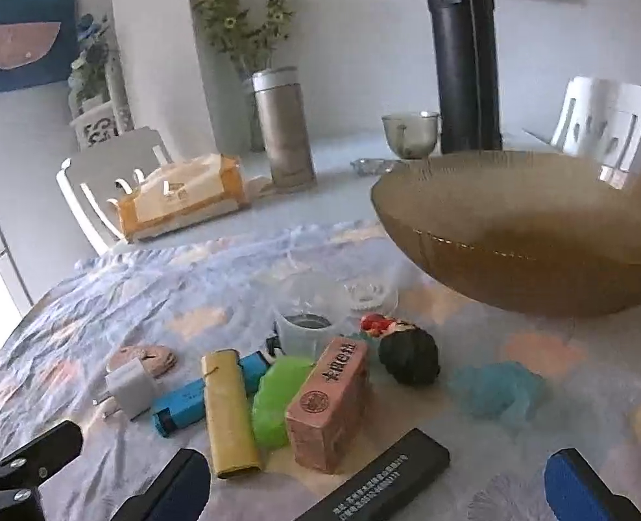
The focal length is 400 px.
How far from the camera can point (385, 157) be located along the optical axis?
2.403ft

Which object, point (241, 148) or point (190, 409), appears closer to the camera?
point (190, 409)

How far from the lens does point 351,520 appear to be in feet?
0.437

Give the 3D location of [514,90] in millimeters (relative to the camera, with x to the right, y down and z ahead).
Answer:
(507, -499, 950)

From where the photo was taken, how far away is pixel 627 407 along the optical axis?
0.510ft

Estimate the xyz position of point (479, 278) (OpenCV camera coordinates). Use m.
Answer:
(0.085, 0.008, 0.202)

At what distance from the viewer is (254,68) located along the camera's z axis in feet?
3.234

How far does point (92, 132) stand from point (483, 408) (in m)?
1.344

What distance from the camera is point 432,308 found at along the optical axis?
0.888 feet

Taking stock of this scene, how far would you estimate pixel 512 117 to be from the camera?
3.236 feet

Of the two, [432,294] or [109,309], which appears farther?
[109,309]

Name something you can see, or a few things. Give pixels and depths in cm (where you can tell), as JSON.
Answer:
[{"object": "blue toy", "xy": [497, 390], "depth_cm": 17.3}, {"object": "black lighter", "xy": [370, 497], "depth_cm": 14.1}, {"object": "pink brick-like box", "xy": [331, 412], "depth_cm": 15.6}, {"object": "green toy", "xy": [276, 399]}, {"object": "bowl", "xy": [539, 234], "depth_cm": 34.2}]

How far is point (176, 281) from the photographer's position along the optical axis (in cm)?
39.2

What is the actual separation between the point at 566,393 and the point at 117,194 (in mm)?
854

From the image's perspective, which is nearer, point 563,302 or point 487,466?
point 487,466

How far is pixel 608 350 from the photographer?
19.7 centimetres

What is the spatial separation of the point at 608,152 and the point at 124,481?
88.3 cm

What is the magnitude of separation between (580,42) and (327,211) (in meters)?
0.958
